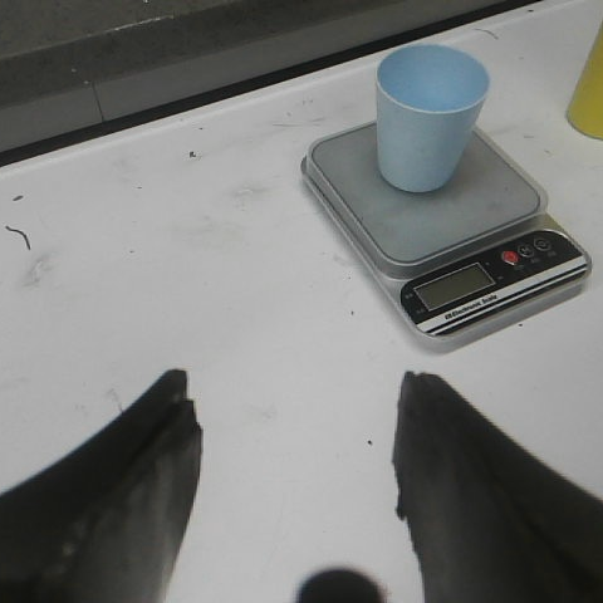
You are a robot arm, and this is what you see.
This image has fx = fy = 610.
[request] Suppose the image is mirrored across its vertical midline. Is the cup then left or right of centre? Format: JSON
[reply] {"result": "left"}
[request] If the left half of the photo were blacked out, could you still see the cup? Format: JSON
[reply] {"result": "yes"}
